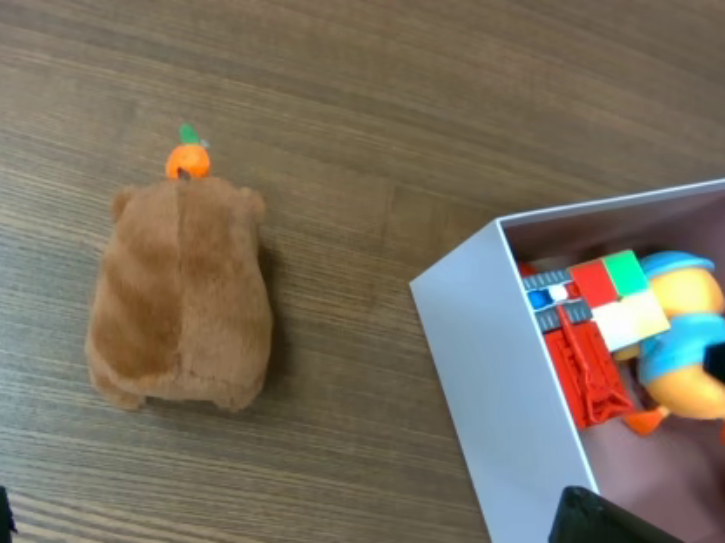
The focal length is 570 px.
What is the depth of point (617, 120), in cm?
41.5
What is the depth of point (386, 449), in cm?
30.5
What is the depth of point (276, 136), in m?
0.346
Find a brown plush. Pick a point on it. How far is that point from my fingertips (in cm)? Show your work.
Where the fingertips would meet: at (279, 515), depth ≈ 9.5 cm
Brown plush: at (182, 314), depth ≈ 21.6 cm
Forward = object depth − fingertip depth = 21.6 − 9.5 = 12.1 cm
Right of the fingertips ≈ -3.8 cm
Down from the fingertips ≈ -3.4 cm
Distance = √(forward² + right² + down²) = √(12.1² + (-3.8)² + (-3.4)²) = 13.1 cm
